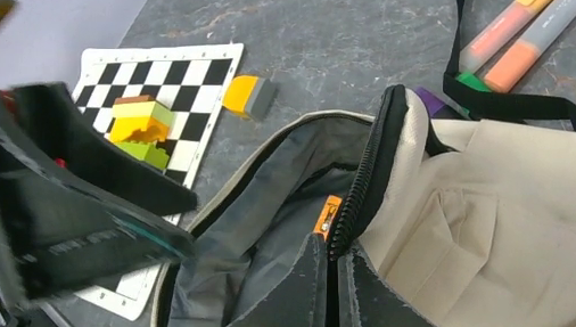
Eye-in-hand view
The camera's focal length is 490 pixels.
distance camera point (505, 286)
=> Roughly 11.4 inches.
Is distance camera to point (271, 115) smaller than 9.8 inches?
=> No
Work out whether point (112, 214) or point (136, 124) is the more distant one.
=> Point (136, 124).
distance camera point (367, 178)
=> It's 5.4 inches away.
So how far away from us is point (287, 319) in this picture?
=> Looks like 3.3 inches.
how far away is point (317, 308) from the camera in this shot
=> Around 3.5 inches.
